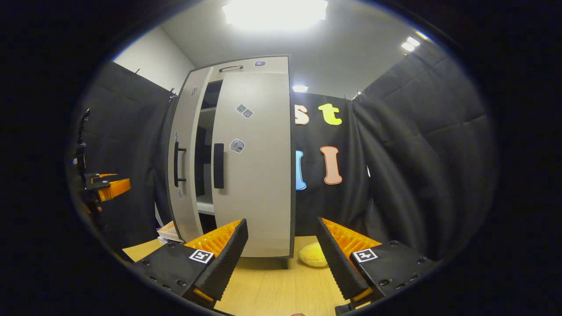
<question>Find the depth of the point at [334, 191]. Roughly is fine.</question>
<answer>approx. 98 centimetres</answer>
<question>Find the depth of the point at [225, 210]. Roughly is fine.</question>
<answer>approx. 34 centimetres</answer>
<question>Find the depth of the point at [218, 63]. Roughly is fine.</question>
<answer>approx. 51 centimetres</answer>
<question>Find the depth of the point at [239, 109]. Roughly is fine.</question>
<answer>approx. 36 centimetres</answer>
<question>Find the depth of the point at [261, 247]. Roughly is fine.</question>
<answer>approx. 35 centimetres</answer>
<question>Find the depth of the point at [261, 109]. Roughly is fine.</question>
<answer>approx. 37 centimetres</answer>
